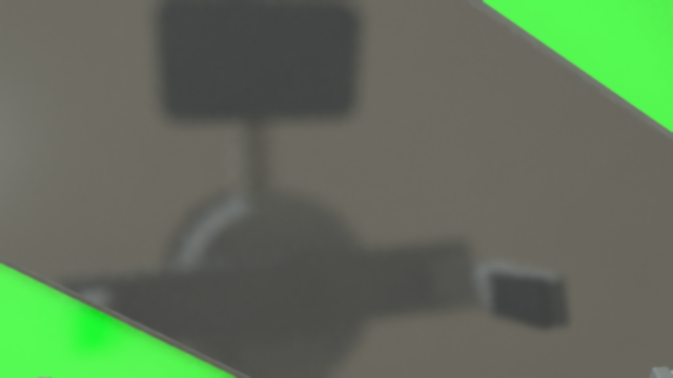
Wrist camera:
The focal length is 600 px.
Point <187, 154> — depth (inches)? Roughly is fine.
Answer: 4 inches.
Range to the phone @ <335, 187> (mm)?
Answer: 98 millimetres.
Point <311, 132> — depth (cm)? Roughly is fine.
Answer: 10 centimetres.
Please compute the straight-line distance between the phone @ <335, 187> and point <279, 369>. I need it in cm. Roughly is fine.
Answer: 3 centimetres.
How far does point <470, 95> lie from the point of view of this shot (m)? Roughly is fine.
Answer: 0.10 metres.
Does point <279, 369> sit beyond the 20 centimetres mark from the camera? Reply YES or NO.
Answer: NO.
